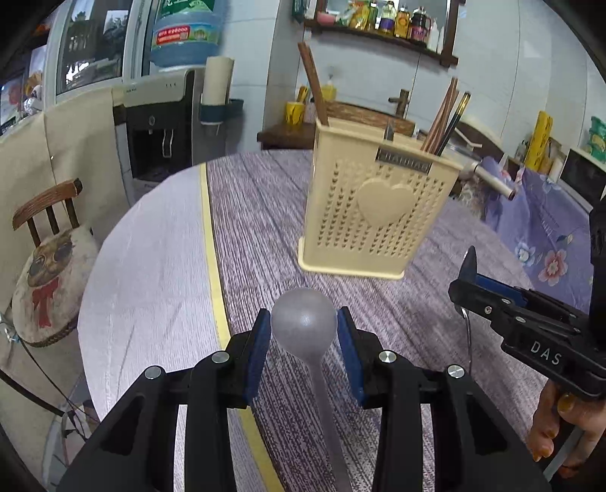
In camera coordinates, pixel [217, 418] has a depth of 5.0 centimetres.
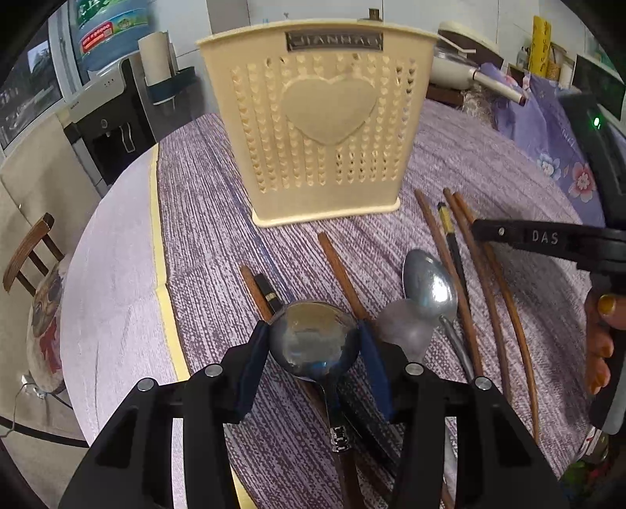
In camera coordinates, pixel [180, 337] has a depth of 14.5 centimetres.
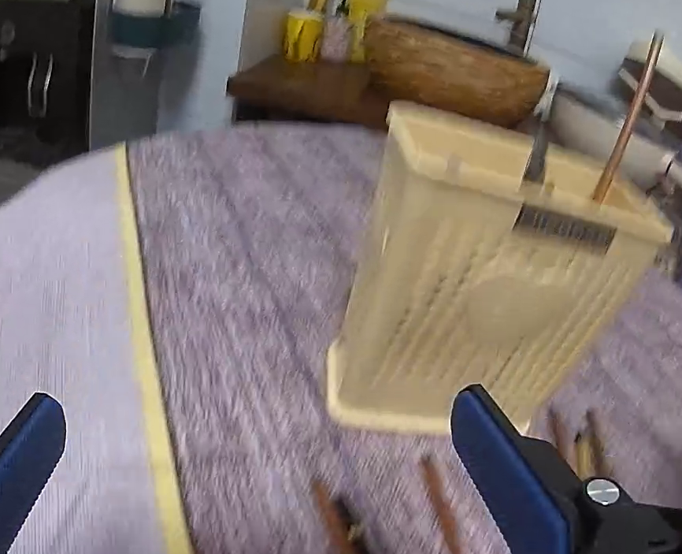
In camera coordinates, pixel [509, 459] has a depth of 8.7 centimetres.
